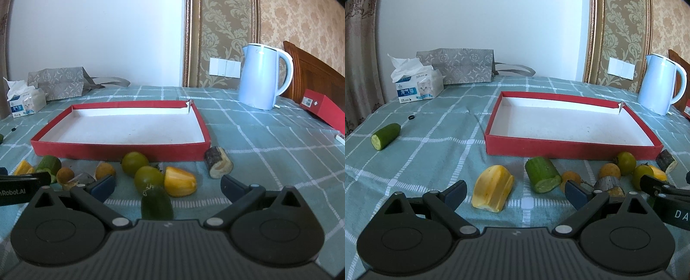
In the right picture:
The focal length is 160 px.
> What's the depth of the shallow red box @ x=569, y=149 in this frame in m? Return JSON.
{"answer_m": 0.21}
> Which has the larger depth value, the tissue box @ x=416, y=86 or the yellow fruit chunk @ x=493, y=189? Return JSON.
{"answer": "tissue box"}
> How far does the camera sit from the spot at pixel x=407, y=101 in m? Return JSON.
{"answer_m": 0.40}
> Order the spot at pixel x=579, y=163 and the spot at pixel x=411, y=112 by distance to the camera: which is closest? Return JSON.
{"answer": "spot at pixel x=579, y=163"}
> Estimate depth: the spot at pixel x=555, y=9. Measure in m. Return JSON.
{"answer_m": 0.59}
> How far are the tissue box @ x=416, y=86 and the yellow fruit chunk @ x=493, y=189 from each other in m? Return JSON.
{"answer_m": 0.40}
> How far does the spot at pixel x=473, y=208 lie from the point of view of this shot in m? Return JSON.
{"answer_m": 0.15}
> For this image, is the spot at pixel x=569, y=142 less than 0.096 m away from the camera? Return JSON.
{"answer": false}
